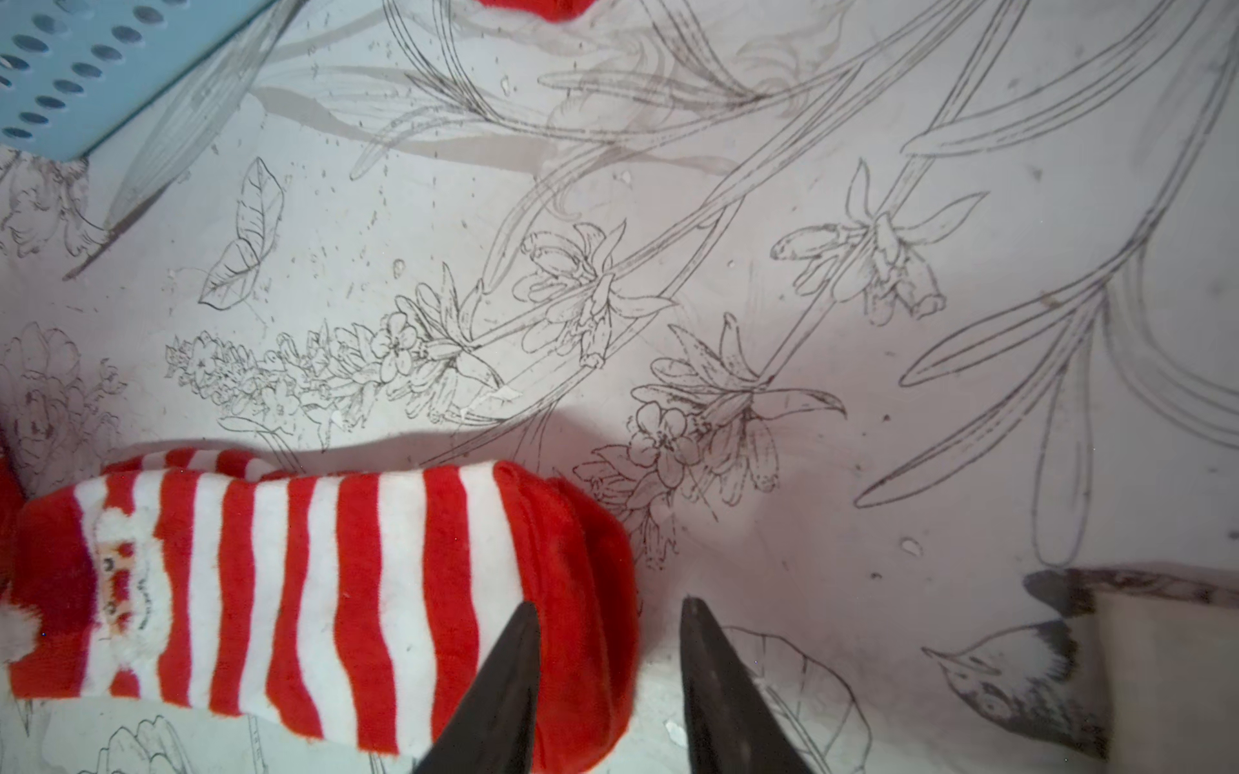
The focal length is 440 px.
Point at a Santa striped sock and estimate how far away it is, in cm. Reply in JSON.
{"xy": [217, 584], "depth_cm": 15.5}
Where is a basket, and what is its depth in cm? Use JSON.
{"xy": [92, 57], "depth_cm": 18.5}
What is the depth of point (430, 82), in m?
0.16
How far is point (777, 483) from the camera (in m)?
0.11
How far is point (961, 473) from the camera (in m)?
0.10
